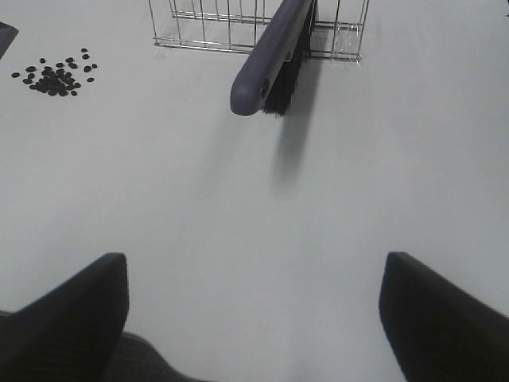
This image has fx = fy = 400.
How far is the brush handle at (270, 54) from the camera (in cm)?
36.2
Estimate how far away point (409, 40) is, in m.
0.59
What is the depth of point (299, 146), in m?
0.47
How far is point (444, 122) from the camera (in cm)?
48.7
